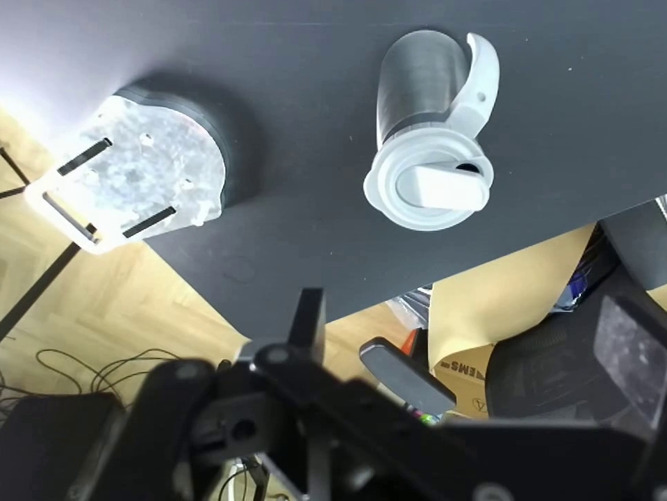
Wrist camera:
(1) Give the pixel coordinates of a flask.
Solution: (418,81)
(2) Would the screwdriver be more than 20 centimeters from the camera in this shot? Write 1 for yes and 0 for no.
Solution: Not in the image.
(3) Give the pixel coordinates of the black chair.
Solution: (567,348)
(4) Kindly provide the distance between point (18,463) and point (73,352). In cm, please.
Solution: 49.8 centimeters.
